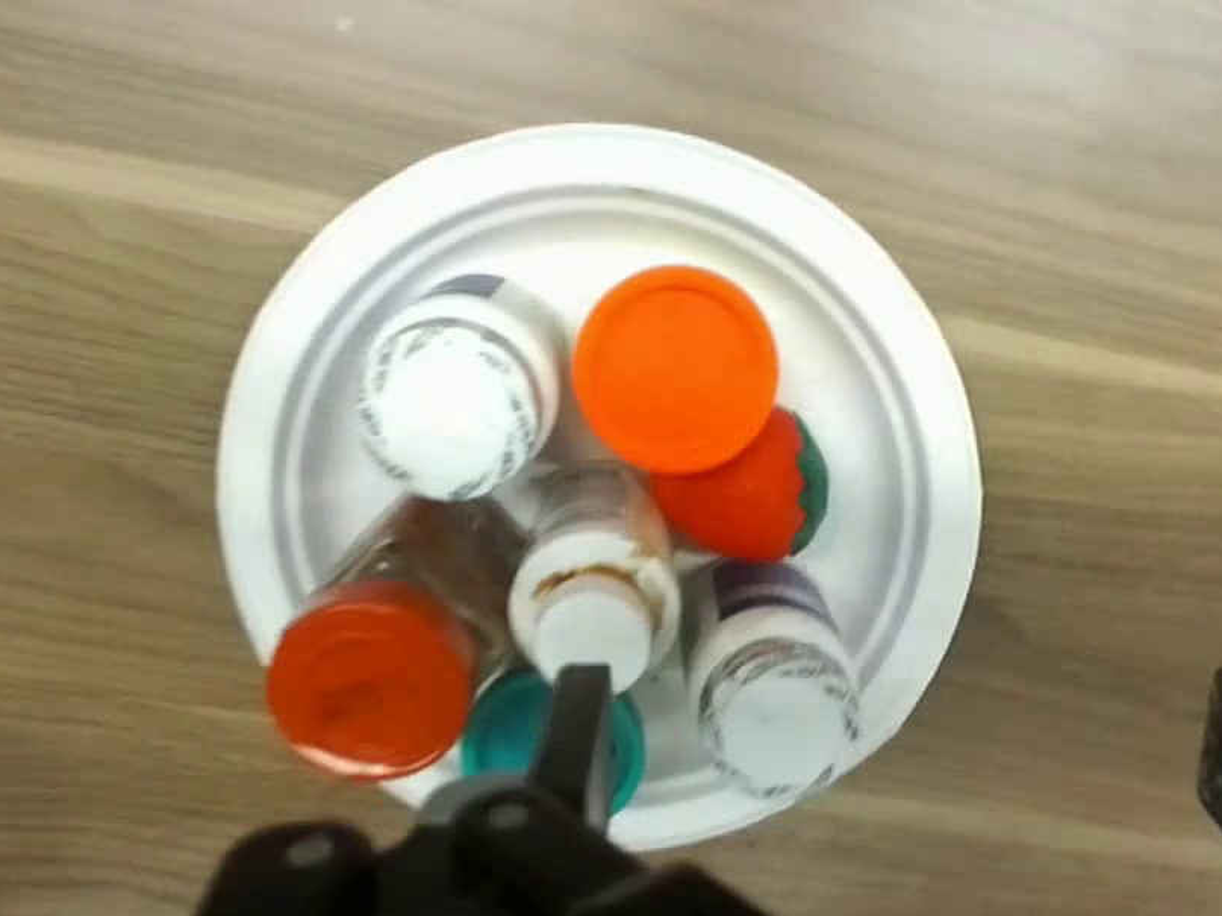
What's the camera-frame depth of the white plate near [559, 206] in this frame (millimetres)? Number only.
296
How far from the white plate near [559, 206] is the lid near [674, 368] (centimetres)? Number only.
6.2
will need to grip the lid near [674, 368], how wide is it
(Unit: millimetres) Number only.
50
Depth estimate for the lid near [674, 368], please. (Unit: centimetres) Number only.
27.2
